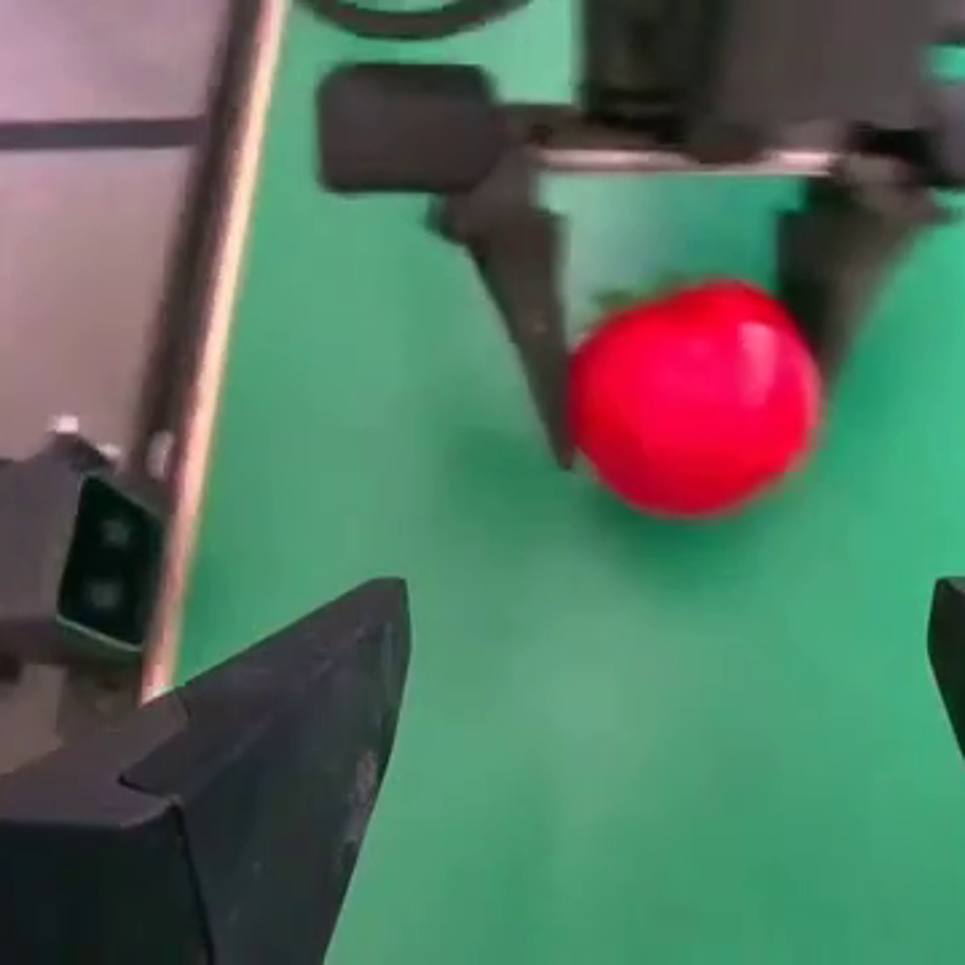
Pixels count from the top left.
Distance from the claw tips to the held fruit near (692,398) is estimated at 11.6 centimeters.
